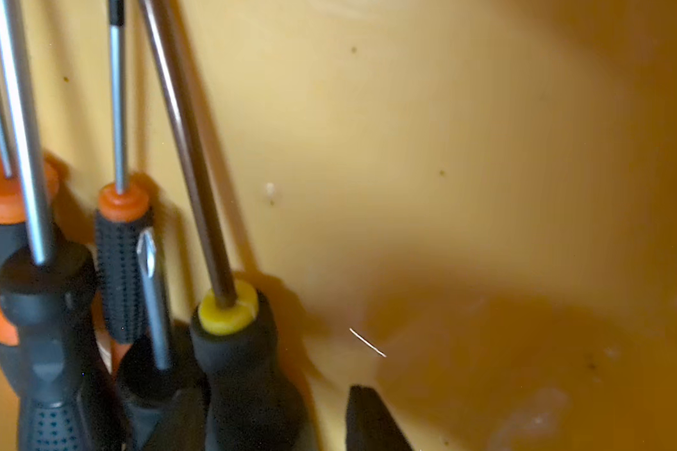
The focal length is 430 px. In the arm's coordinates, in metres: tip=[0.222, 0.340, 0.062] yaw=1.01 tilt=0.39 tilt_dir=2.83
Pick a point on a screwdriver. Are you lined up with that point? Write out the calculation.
Screwdriver: at (125, 211)
Where the gripper would land: (278, 410)
Offset right in the picture: about -0.035 m
Offset up in the picture: about 0.041 m
Picture right, in the arm's axes = (cos(yaw), sin(yaw)) = (cos(1.01), sin(1.01)) = (0.532, 0.847)
Picture up, in the arm's axes = (-sin(yaw), cos(yaw)) = (-0.847, 0.532)
Move = offset right * picture right + offset up * picture up = -0.035 * (0.532, 0.847) + 0.041 * (-0.847, 0.532) = (-0.053, -0.008) m
Goal = tip + move = (0.222, 0.340) + (-0.053, -0.008) = (0.169, 0.332) m
Length of the move = sqrt((-0.053)^2 + (-0.008)^2) = 0.054 m
Lined up (within 0.02 m)? 0.054 >= 0.02, so no
